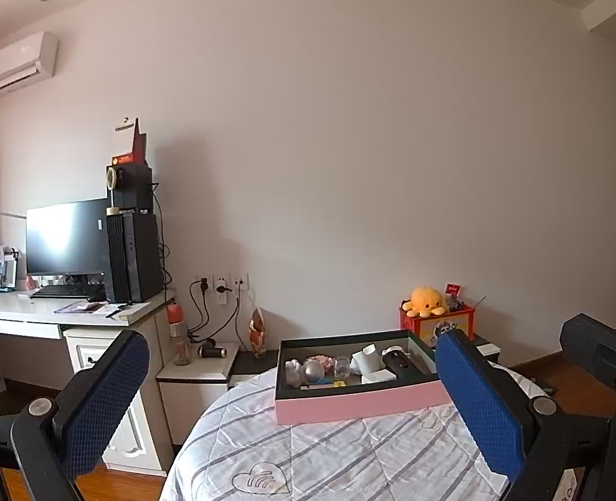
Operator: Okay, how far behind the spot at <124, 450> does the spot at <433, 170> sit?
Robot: About 0.55 meters.
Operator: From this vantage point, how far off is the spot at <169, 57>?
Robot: About 1.55 meters.
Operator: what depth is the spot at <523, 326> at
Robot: About 1.74 meters.
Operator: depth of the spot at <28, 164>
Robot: About 1.52 meters.
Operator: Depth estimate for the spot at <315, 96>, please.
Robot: About 1.61 meters.
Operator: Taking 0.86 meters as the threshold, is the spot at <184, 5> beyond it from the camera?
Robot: Yes.
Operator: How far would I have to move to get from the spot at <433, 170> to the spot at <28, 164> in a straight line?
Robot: About 2.30 meters.
